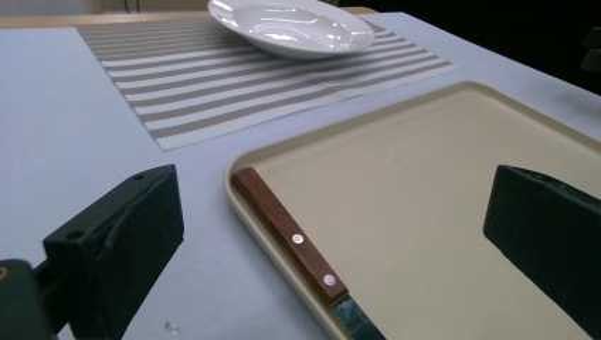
To keep the part of the striped placemat seen at x=206, y=87 in the shot while discarding one half, right or left, which half goes?
=> right
After flipping this image so left swaps with right, is the striped placemat seen at x=206, y=87 on the right or left?
=> right
